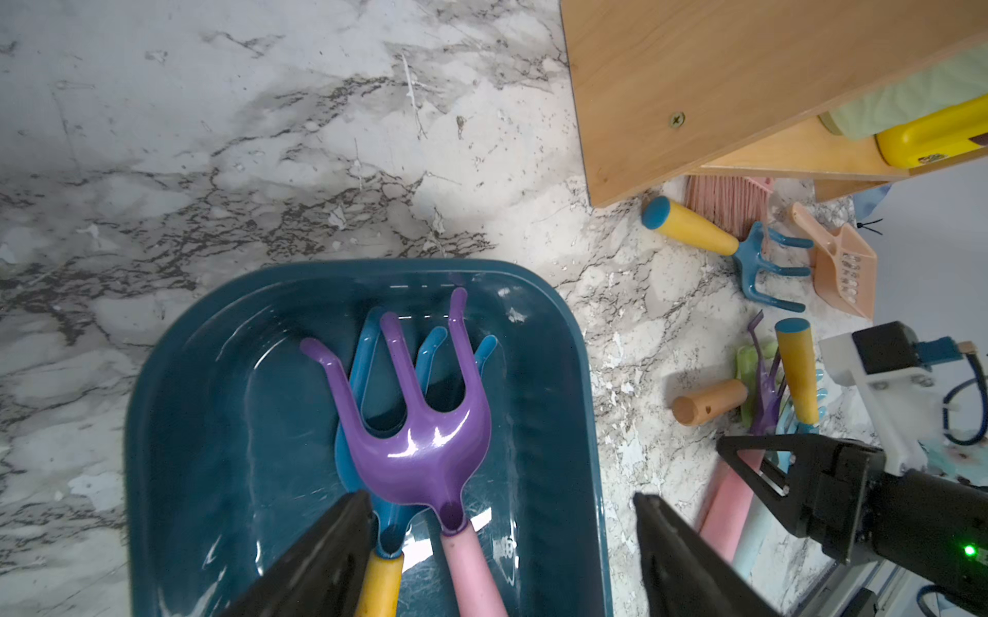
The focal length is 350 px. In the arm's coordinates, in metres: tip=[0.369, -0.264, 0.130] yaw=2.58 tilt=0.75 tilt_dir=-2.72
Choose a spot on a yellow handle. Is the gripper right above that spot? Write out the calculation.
Yellow handle: pixel (667, 217)
Spot straight below the gripper: (424, 451)
Error right in the image ≈ 0.185 m
Error up in the image ≈ 0.141 m
Image right, in the arm's axes = (cos(yaw), sin(yaw)) = (cos(2.58), sin(2.58)) = (-0.846, 0.533)
Image up, in the arm's axes = (-sin(yaw), cos(yaw)) = (-0.533, -0.846)
Move = error right × image right + error up × image up = 0.185 × (-0.846, 0.533) + 0.141 × (-0.533, -0.846) = (-0.232, -0.021) m
New position = tip + move = (0.369, -0.264) + (-0.232, -0.021) = (0.137, -0.285) m
Length of the move = √((-0.232)² + (-0.021)²) = 0.233 m
Lined up (within 0.02 m)? 0.233 ≥ 0.02, so no
